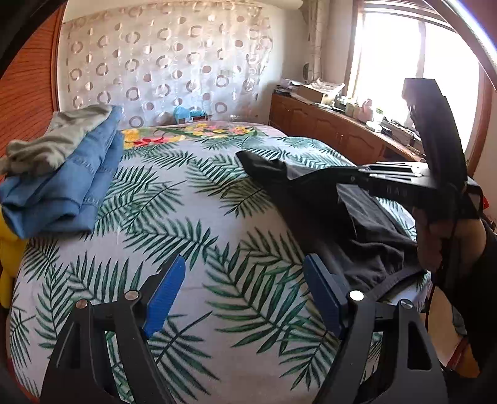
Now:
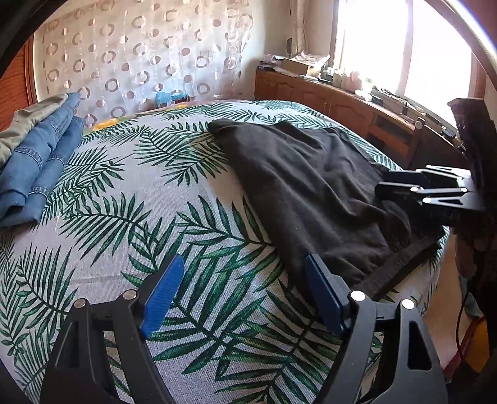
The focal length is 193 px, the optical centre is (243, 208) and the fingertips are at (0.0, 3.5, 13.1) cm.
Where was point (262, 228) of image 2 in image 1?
[302, 254]
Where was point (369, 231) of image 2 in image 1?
[373, 260]
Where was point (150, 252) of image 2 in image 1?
[225, 269]
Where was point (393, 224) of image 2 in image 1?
[390, 255]
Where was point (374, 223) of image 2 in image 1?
[377, 255]
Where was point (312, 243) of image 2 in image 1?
[337, 266]
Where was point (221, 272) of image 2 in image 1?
[278, 284]
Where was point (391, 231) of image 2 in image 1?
[389, 260]
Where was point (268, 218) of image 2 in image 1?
[306, 248]
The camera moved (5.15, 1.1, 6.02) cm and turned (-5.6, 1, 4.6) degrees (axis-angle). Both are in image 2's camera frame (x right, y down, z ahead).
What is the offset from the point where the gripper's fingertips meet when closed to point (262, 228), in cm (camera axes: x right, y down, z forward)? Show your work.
Same point in image 1: (302, 254)
Lens distortion: too large to triangulate
Depth by eye ≈ 15.3 cm
Right of the camera = (x − centre x) × depth / focal length = (262 − 243) × 15.3 / 193 = 1.5 cm
Down from the camera = (y − centre y) × depth / focal length = (228 − 208) × 15.3 / 193 = 1.6 cm
Offset = (right, down, depth) − fingertips = (1.5, 1.6, 15.3) − (0.0, 3.5, 13.1) = (1.5, -1.9, 2.2) cm
Would the fingertips close on that exact spot? no
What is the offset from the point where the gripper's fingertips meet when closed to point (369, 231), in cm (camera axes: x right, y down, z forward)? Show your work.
Same point in image 1: (373, 260)
Lens distortion: too large to triangulate
Depth by eye ≈ 14.0 cm
Right of the camera ≈ 10.9 cm
Down from the camera ≈ 2.0 cm
Offset = (right, down, depth) − fingertips = (10.9, 2.0, 14.0) − (0.0, 3.5, 13.1) = (10.9, -1.5, 0.9) cm
Would the fingertips close on that exact spot? no
